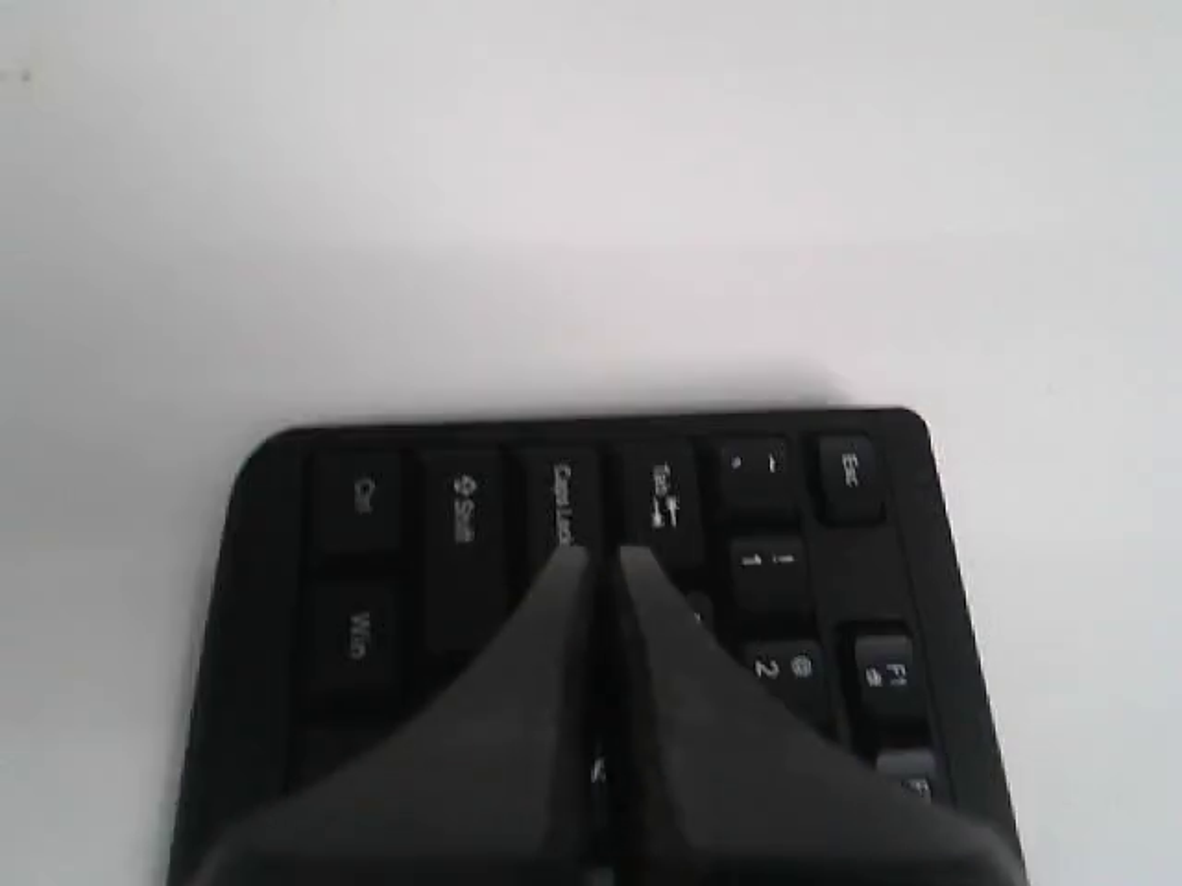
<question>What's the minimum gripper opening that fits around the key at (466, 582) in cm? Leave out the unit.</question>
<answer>1.5</answer>
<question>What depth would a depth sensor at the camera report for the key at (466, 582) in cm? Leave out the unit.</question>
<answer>16.5</answer>
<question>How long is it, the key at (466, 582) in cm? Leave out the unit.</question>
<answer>3.7</answer>
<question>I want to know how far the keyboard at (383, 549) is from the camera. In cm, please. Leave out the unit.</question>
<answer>16.7</answer>
